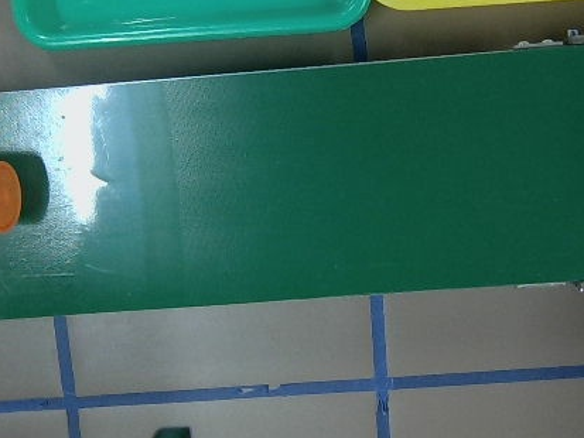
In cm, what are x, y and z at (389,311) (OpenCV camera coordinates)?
(7.5, 7.1, 50.3)

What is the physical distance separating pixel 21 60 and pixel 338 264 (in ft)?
0.92

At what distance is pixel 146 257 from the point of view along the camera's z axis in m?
0.44

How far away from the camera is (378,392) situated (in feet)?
1.68

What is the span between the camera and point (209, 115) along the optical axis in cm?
42.4

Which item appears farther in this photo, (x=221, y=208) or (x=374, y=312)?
(x=374, y=312)

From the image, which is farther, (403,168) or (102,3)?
(102,3)

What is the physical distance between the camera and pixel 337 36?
1.553 feet

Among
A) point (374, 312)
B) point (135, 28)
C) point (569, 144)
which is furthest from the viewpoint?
point (374, 312)

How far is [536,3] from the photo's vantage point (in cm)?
45.6

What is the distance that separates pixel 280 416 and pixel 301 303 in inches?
3.68

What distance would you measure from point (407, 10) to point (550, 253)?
0.617 feet

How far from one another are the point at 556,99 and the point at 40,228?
343 mm

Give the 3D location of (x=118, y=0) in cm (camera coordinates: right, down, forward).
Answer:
(-12.5, -15.8, 48.1)

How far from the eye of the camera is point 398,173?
16.41 inches

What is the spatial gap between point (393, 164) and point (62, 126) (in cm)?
21.5

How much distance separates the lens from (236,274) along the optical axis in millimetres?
436

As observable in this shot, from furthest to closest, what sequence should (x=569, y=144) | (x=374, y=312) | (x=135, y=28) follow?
(x=374, y=312)
(x=135, y=28)
(x=569, y=144)

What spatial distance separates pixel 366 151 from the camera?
41.7 cm

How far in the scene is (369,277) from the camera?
42.7cm

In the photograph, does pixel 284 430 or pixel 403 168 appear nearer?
pixel 403 168

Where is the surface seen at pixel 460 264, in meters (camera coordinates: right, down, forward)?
(0.109, 0.030, 0.420)

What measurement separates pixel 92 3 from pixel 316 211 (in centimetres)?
22.7
